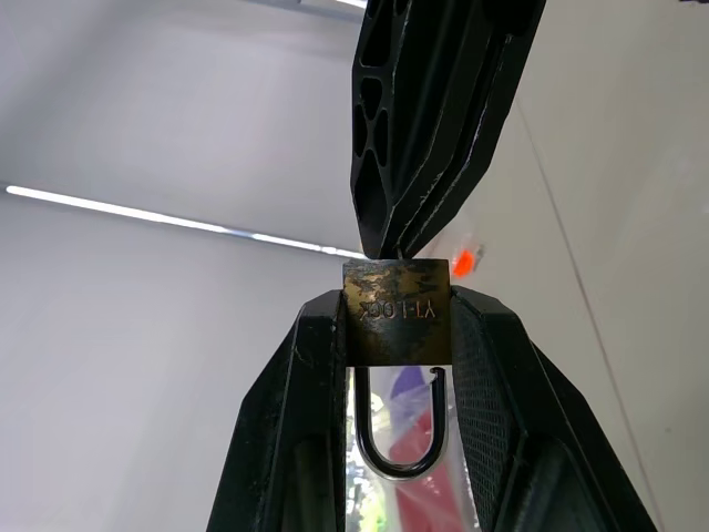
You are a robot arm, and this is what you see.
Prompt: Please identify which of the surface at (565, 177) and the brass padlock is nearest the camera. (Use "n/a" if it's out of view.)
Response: the brass padlock

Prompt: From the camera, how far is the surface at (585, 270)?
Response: roughly 0.295 meters

